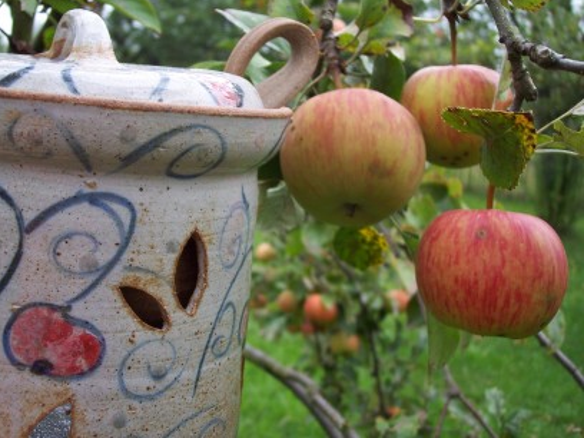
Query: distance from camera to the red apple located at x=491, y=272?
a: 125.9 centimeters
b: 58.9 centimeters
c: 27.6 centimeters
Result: b: 58.9 centimeters
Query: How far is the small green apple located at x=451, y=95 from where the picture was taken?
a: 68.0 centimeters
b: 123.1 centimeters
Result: a: 68.0 centimeters
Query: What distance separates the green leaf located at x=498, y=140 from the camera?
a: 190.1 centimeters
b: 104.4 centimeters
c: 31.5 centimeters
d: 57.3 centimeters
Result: d: 57.3 centimeters
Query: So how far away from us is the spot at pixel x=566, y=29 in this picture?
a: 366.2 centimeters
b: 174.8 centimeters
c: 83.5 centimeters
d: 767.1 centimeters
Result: c: 83.5 centimeters
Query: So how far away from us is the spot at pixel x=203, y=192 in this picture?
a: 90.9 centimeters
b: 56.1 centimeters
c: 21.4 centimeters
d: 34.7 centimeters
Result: b: 56.1 centimeters
